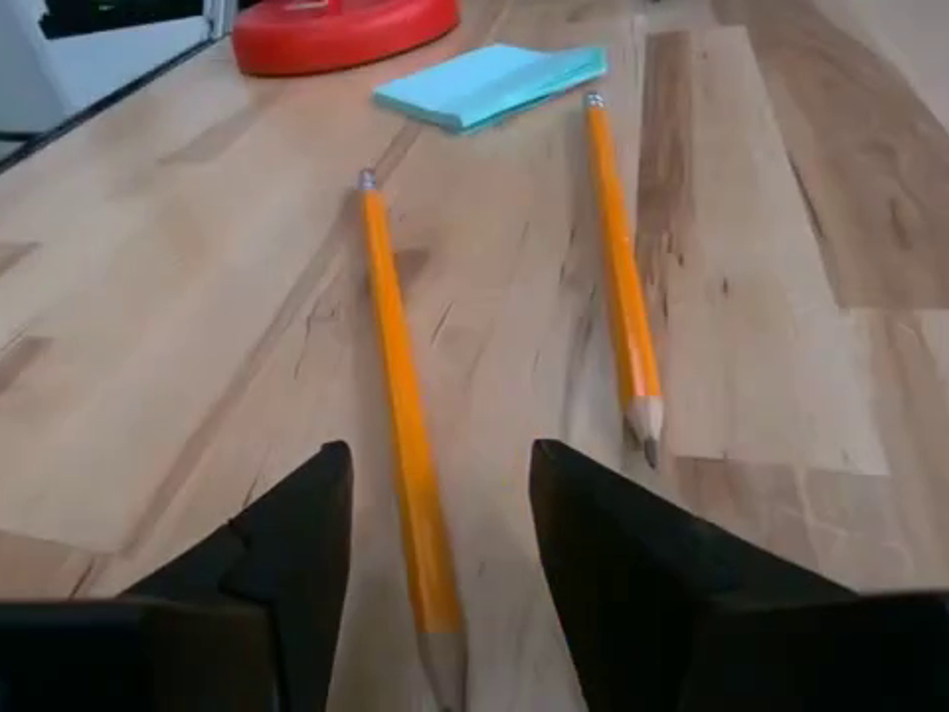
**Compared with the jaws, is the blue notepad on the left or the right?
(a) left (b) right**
(b) right

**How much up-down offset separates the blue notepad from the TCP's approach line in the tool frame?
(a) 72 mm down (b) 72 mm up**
(b) 72 mm up

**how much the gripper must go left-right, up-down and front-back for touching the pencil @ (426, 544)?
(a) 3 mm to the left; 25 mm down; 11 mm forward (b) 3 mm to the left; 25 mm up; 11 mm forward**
(a) 3 mm to the left; 25 mm down; 11 mm forward

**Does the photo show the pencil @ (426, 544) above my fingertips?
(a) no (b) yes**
(a) no

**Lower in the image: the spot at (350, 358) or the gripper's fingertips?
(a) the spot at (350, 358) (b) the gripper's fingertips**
(b) the gripper's fingertips

